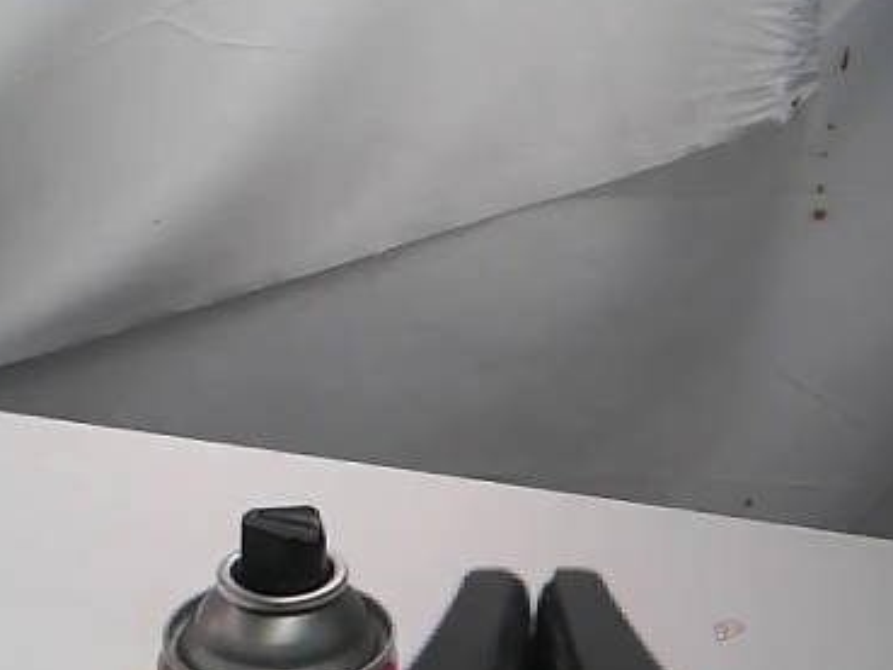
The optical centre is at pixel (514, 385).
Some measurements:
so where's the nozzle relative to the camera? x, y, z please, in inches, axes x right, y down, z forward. -2.2, 1.5, 11.3
